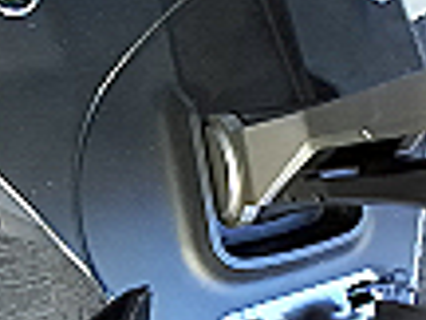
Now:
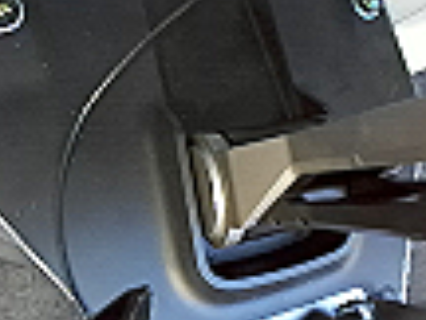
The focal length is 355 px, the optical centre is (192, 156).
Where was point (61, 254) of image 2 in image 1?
[78, 233]
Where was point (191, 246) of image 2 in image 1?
[207, 231]
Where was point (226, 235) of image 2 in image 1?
[242, 212]
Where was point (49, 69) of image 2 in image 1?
[64, 51]
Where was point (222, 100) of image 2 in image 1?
[235, 84]
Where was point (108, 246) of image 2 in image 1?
[124, 226]
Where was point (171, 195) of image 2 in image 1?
[186, 176]
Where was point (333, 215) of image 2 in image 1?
[349, 188]
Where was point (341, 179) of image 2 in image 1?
[356, 157]
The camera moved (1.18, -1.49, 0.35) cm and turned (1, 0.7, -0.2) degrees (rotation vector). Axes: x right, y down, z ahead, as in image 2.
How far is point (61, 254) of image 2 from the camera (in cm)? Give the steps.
Match in image 1: (78, 233)
Lens distortion: small
Without the rotation = (78, 233) rotated by (-1, -0.7, 0.2) degrees = (72, 239)
Disparity in y = 239 - 254 = -15 px
Pixels from centre = 239 - 156 = 83 px
Depth = (focal length · move down - pixels from centre · move ahead) / disparity = (355 · (-1.49) - 83 · 0.35) / (-15) = (-528.95 - 29.05) / (-15) = -558 / (-15) = 37.2 cm
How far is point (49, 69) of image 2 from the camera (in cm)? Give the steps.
Match in image 1: (64, 51)
Lens distortion: small
Without the rotation = (64, 51) rotated by (-1, -0.7, 0.2) degrees = (60, 57)
Disparity in y = 57 - 69 = -12 px
Pixels from centre = 57 - 156 = -99 px
Depth = (focal length · move down - pixels from centre · move ahead) / disparity = (355 · (-1.49) - (-99) · 0.35) / (-12) = (-528.95 - (-34.65)) / (-12) = -494.3 / (-12) = 41.2 cm
